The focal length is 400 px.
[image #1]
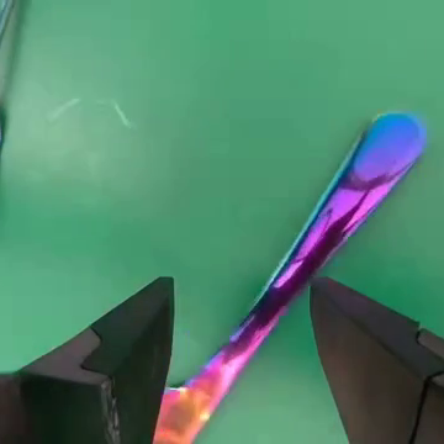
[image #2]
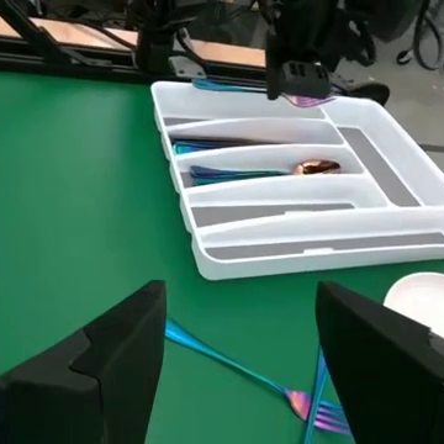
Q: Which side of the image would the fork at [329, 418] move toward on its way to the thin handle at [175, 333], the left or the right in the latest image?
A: left
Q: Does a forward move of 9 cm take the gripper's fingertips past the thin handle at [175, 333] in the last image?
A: Nope
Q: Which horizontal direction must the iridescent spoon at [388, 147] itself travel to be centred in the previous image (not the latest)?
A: left
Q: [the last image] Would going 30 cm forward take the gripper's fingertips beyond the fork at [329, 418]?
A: Yep
